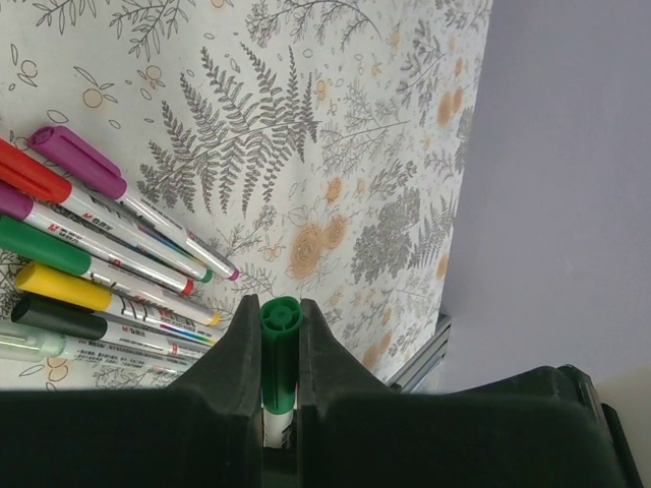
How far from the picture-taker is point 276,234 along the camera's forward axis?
31.1cm

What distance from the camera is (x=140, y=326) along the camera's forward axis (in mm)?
227

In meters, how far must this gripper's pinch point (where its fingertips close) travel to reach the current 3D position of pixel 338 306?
0.274

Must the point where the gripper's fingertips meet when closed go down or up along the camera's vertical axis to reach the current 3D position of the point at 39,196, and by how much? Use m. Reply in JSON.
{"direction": "up", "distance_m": 0.039}

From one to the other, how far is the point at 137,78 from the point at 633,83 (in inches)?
23.43

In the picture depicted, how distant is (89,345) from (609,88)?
0.643 m

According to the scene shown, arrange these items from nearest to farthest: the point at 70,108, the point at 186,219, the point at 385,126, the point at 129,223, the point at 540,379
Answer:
the point at 540,379, the point at 70,108, the point at 129,223, the point at 186,219, the point at 385,126

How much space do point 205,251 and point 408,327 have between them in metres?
0.417

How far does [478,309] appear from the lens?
741 mm

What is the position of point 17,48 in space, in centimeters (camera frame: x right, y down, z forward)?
(-11.5, -7.3, 15.3)

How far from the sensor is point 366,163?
0.397 m

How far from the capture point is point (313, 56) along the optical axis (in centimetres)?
29.9

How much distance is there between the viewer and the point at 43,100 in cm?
16.5

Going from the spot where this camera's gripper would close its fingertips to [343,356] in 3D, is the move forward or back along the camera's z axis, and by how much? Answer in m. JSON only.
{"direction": "back", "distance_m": 0.056}

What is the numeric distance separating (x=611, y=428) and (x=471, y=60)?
51.2 cm

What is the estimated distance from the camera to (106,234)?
7.73 inches

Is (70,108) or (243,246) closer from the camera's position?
(70,108)

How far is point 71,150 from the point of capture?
16.8 cm

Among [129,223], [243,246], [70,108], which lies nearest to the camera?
[70,108]

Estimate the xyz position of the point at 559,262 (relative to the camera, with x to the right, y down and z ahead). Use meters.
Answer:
(0.334, 0.027, 0.651)

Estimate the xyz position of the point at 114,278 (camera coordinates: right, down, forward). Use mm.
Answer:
(-99, 16, 196)

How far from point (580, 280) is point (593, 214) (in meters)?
0.096

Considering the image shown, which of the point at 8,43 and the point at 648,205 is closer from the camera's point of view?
the point at 8,43

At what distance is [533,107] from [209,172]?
1.742 ft

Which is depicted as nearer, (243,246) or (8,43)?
(8,43)

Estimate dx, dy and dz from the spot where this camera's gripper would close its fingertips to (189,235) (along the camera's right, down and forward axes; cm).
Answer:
(-6.0, -2.5, 8.4)

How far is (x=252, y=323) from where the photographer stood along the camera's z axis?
4.37 inches
